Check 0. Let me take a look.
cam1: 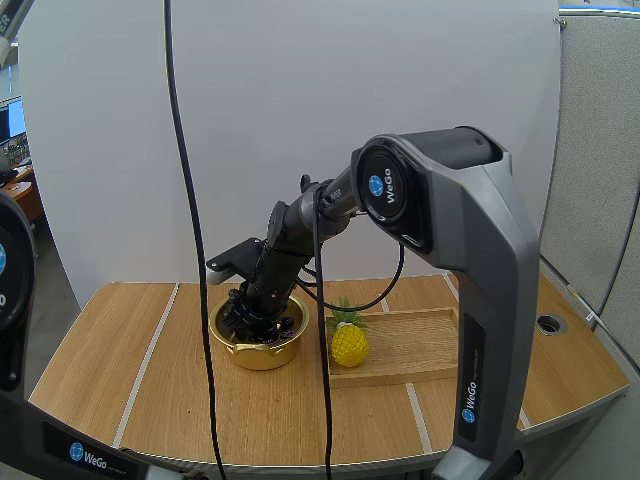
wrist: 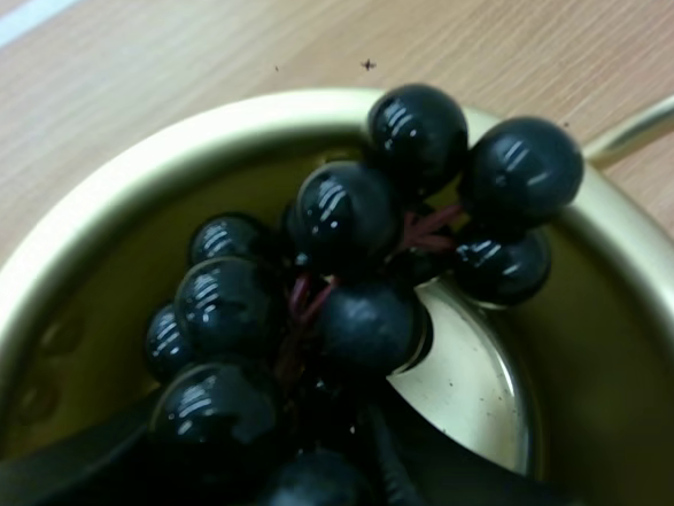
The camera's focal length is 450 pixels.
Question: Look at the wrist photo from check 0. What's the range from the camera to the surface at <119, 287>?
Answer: Approximately 4.2 inches

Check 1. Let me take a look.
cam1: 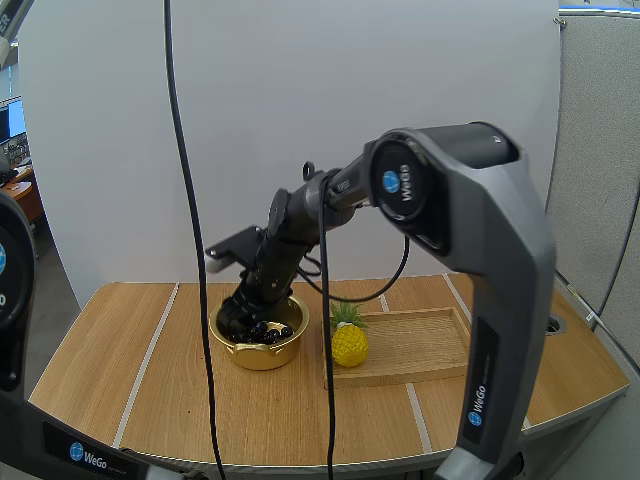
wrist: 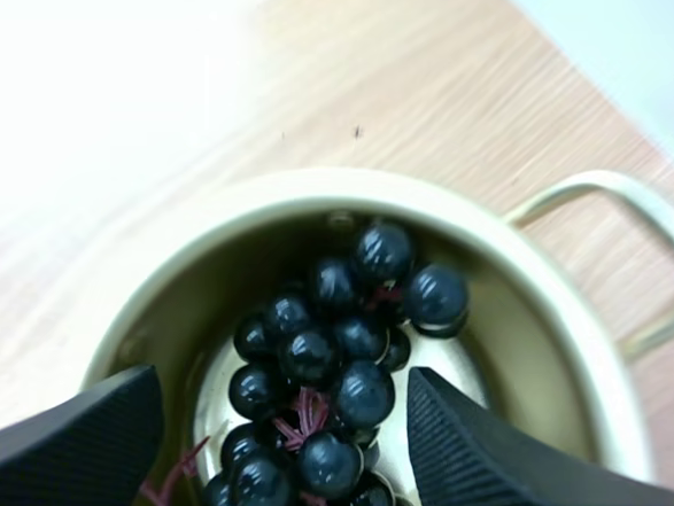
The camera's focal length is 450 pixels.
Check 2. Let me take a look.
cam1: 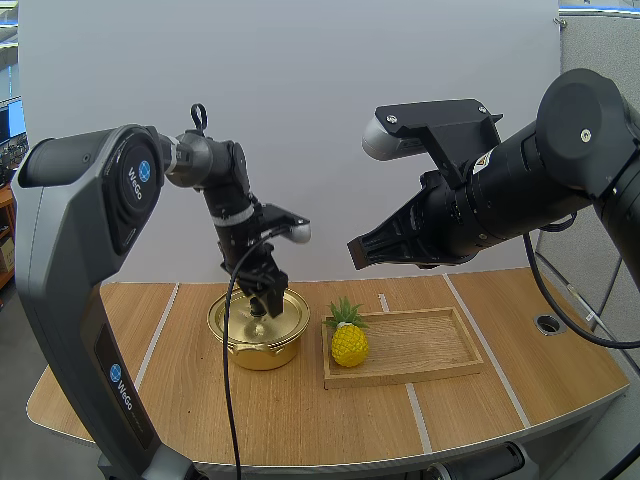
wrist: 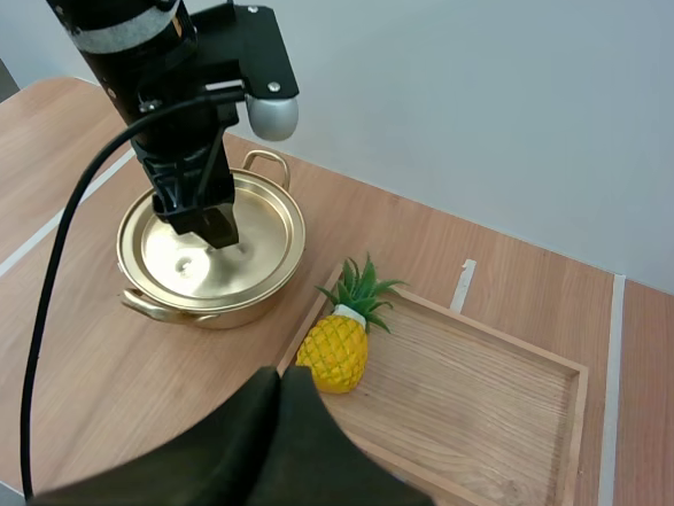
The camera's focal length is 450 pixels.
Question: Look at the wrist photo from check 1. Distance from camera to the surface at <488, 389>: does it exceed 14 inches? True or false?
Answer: False

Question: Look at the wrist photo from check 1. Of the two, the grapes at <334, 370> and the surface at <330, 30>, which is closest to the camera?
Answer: The grapes at <334, 370>

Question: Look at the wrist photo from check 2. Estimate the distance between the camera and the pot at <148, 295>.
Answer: Approximately 14.3 inches

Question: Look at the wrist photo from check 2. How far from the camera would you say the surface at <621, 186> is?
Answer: Approximately 16.8 inches

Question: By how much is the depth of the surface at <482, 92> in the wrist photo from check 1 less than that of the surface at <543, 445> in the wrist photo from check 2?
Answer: 6.0 inches

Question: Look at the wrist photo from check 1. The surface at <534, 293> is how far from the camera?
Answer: Approximately 4.8 inches

